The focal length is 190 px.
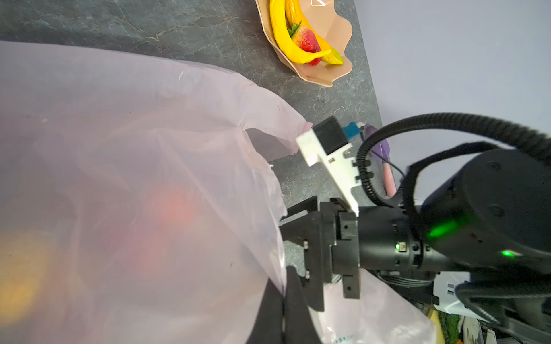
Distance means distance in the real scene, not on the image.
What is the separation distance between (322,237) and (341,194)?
0.157ft

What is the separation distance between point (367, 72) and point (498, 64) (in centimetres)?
28.2

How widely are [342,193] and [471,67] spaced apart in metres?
0.58

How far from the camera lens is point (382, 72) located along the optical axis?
60.2 centimetres

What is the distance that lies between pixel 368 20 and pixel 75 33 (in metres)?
0.69

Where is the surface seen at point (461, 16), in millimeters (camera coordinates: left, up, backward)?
(-445, 347, -468)

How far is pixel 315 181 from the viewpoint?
411mm

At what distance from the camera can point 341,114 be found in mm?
493

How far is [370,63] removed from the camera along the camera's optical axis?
61.5cm

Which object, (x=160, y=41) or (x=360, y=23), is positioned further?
(x=360, y=23)

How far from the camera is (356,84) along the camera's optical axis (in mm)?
553

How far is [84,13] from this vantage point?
223mm

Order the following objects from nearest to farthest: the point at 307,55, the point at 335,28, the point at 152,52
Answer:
the point at 152,52 → the point at 307,55 → the point at 335,28

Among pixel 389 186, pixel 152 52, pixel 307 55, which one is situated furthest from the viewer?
pixel 389 186

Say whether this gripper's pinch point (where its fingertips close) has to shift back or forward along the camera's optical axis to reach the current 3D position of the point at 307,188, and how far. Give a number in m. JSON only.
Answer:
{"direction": "forward", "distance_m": 0.299}

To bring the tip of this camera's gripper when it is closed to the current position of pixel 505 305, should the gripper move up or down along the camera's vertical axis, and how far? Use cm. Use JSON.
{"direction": "down", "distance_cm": 3.5}

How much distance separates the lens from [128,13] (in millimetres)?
248

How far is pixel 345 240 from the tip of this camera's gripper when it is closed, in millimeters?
75

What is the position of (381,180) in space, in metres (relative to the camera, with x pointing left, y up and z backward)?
(-0.305, -0.030, -0.569)

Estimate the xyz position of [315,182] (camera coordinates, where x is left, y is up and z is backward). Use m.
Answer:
(-0.080, -0.027, -0.409)

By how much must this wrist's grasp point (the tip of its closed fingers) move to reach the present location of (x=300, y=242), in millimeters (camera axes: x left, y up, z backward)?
(-17, -1, -48)

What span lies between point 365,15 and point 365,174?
645 millimetres

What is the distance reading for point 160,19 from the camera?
0.27m

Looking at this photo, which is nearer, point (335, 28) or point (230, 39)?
point (230, 39)

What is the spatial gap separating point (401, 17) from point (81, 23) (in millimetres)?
698

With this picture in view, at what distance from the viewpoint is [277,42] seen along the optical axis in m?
0.34

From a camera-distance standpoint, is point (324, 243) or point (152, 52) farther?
point (152, 52)
